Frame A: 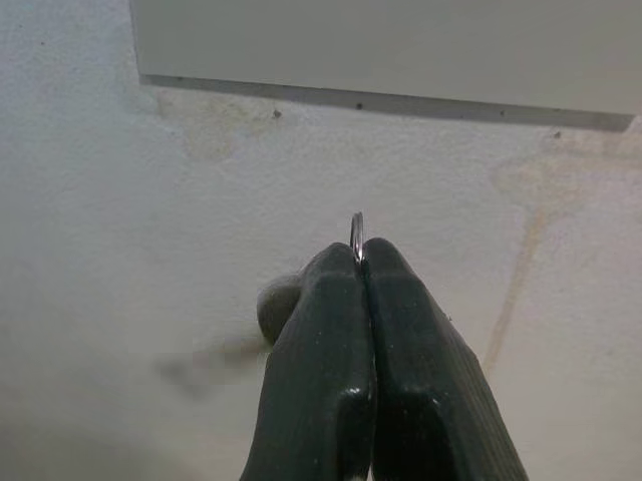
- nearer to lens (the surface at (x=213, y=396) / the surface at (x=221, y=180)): The surface at (x=221, y=180).
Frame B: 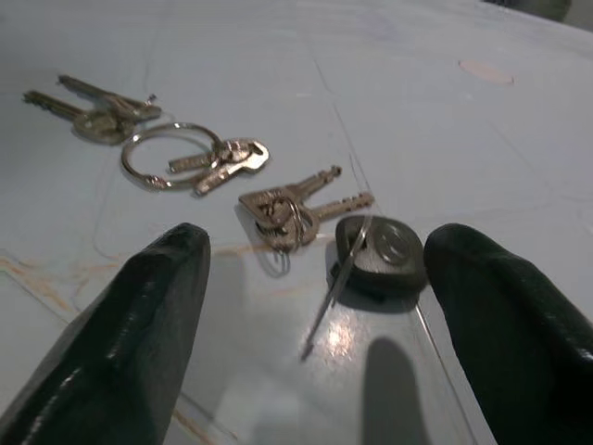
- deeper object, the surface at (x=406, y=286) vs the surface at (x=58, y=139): The surface at (x=58, y=139).
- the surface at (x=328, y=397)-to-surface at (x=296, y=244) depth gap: 3.6 centimetres.
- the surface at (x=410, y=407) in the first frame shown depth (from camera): 5.7 centimetres.
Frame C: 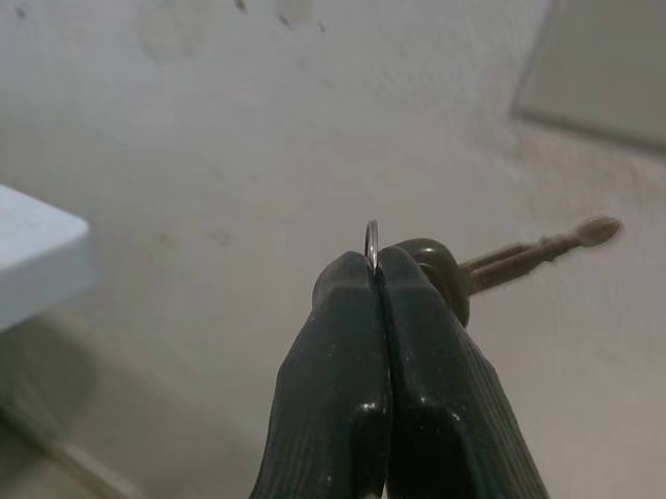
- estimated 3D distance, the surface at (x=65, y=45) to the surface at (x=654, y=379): 52.1 centimetres.
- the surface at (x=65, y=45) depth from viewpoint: 37.4 centimetres.
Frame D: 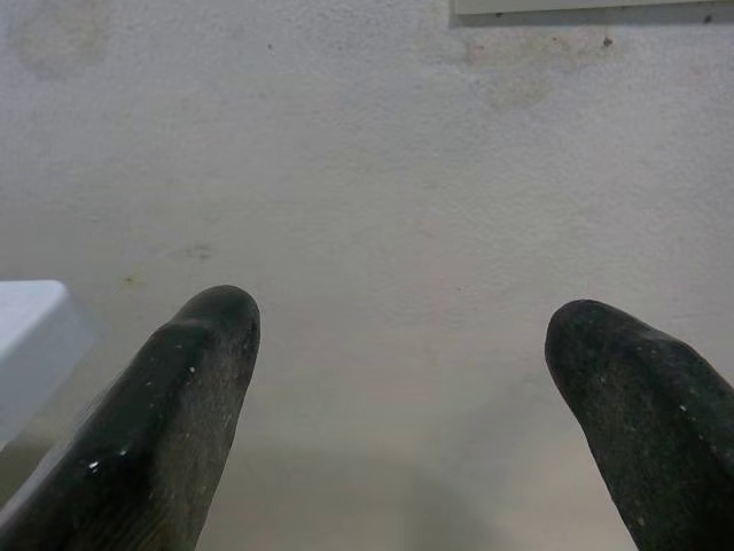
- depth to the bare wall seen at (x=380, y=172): 31.6 centimetres.
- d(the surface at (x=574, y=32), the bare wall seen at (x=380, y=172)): 14.0 centimetres.
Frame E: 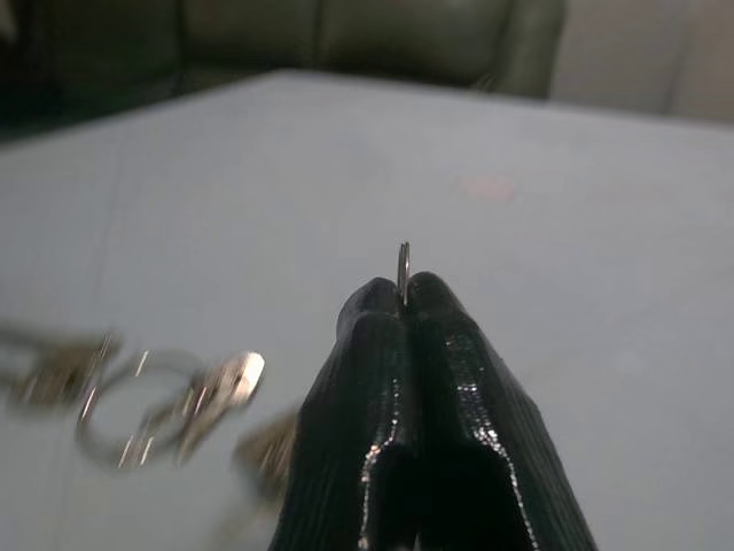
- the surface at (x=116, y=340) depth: 18.4 centimetres.
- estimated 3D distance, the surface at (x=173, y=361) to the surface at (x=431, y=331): 13.7 centimetres.
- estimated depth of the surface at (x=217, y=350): 18.3 centimetres.
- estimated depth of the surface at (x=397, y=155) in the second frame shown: 18.9 centimetres.
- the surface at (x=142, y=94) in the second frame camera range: 19.5 centimetres.
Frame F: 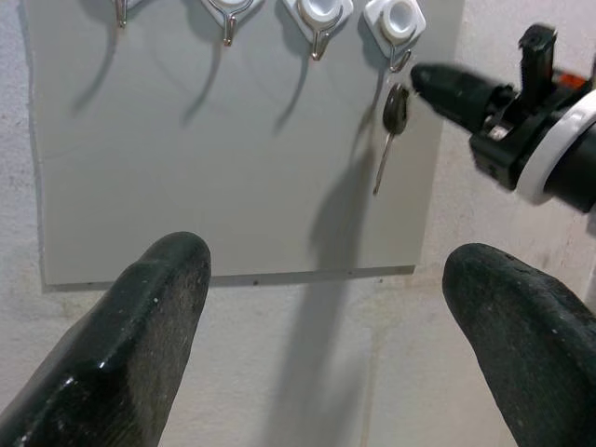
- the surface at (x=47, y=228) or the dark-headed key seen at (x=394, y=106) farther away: The dark-headed key seen at (x=394, y=106).
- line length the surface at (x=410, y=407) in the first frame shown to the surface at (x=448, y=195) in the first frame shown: 22.4 centimetres.
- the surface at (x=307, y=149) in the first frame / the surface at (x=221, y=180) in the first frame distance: 7.1 centimetres.
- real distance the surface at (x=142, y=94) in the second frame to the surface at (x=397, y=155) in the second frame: 13.6 centimetres.
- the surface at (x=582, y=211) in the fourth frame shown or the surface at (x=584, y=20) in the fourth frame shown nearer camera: The surface at (x=584, y=20) in the fourth frame shown.
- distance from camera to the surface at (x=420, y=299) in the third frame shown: 7.1 centimetres.
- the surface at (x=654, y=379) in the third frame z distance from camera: 24.7 centimetres.
